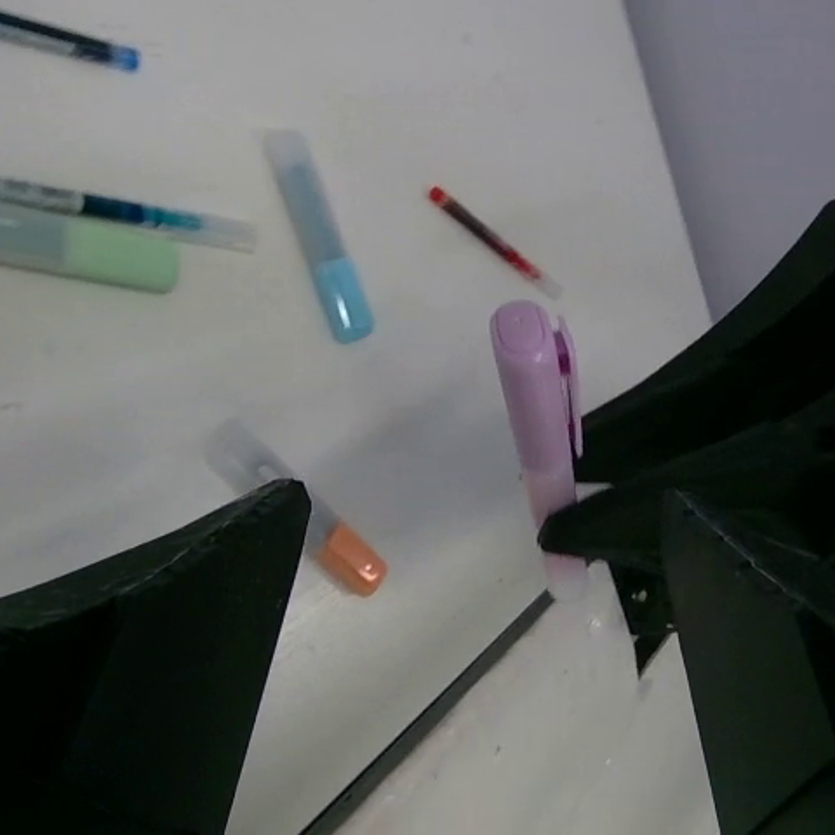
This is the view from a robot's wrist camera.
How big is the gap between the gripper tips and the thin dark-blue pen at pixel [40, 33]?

Estimated at 29.5 cm.

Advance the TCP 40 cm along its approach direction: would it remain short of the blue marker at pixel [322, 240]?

No.

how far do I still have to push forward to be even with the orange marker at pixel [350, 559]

Around 9.2 cm forward.

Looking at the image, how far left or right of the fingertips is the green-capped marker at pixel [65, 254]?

Looks like 17.5 cm to the left.

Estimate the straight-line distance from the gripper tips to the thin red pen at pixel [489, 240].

37.3 cm, roughly.

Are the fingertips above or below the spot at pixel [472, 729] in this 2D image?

In the 2D image, the fingertips are above the spot at pixel [472, 729].

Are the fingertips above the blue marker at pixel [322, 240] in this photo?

No.

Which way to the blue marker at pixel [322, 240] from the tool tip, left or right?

For the blue marker at pixel [322, 240], it's left.

